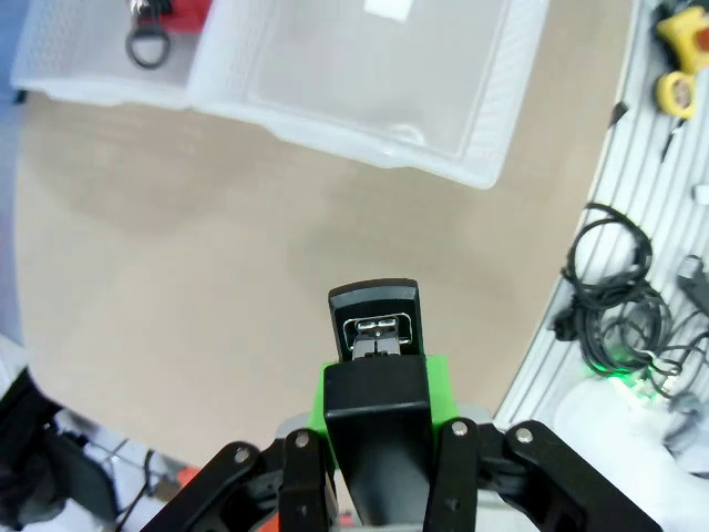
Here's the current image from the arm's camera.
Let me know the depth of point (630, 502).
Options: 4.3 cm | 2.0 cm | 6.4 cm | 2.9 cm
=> 6.4 cm
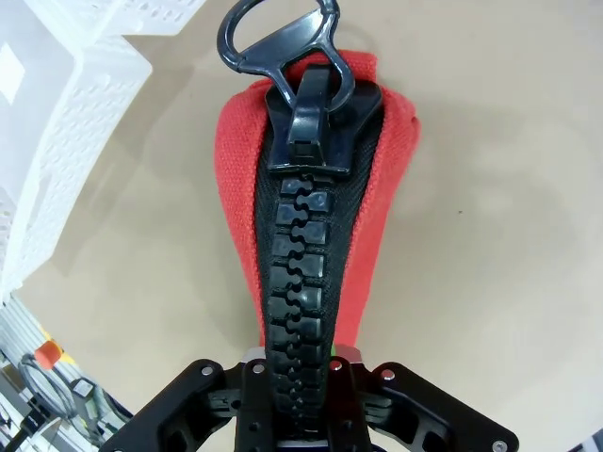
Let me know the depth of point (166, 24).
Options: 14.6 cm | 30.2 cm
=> 14.6 cm
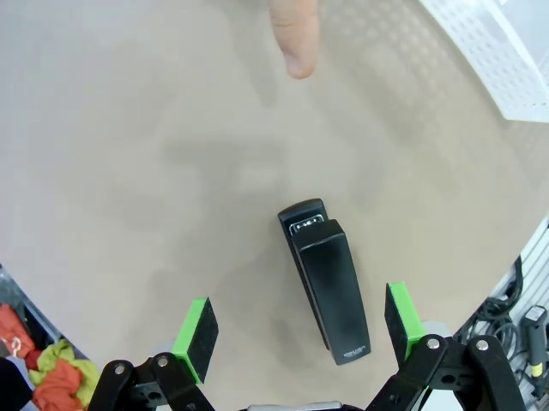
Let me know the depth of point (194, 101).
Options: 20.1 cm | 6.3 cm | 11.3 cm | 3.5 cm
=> 20.1 cm
